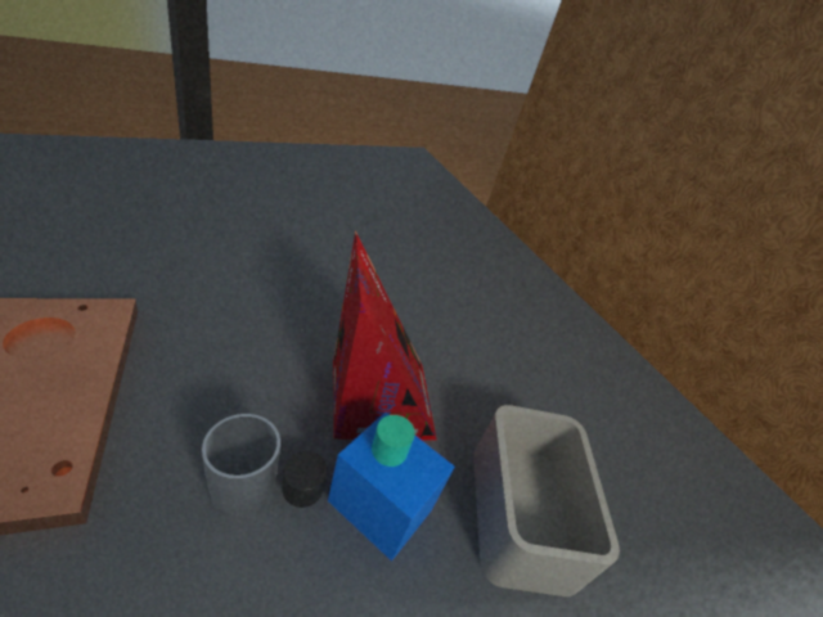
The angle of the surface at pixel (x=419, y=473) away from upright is 90°.
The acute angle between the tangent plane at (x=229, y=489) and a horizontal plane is 89°.
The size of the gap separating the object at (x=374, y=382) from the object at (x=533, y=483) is 3.4 cm.
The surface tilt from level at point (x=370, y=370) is 90°.
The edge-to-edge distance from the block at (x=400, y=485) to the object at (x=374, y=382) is 1.8 cm.
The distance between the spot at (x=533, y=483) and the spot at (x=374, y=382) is 16.8 cm.
